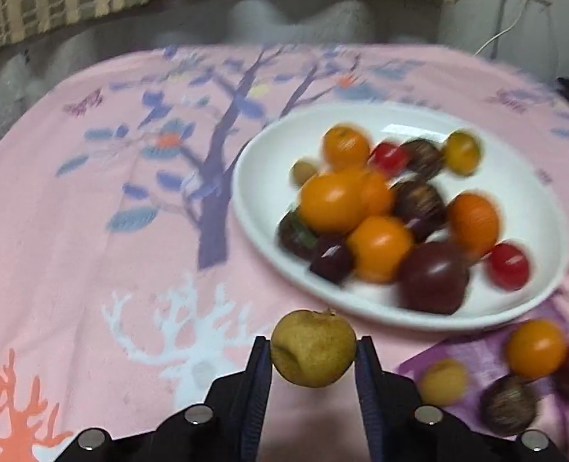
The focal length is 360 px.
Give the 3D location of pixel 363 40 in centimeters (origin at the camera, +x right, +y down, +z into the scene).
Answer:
(22.1, -56.8, 93.4)

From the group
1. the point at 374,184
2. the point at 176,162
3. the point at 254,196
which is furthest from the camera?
the point at 176,162

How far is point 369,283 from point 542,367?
0.117 m

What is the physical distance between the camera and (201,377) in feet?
0.582

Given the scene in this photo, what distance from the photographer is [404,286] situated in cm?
16.8

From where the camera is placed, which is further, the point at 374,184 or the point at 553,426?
the point at 374,184

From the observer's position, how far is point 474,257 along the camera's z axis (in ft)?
0.689

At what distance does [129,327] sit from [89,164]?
0.673 feet

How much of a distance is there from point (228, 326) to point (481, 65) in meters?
0.632

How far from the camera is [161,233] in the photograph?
25.7 centimetres

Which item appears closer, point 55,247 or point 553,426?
point 553,426

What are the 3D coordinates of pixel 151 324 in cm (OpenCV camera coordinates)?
(-8.2, 5.5, 20.1)

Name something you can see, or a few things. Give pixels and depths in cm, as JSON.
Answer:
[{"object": "small yellow-brown fruit", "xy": [313, 349], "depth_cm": 10.8}, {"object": "pink tablecloth", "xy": [55, 284], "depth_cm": 21.7}, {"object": "white plate", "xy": [258, 168], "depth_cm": 27.3}, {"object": "dark brown fruit", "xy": [511, 405], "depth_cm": 14.0}]

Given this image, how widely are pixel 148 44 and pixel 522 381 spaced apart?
3.617 feet

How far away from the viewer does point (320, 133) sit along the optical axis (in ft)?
1.052

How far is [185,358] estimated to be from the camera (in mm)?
185

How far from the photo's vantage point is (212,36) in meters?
0.897

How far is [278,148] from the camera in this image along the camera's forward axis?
0.296 m
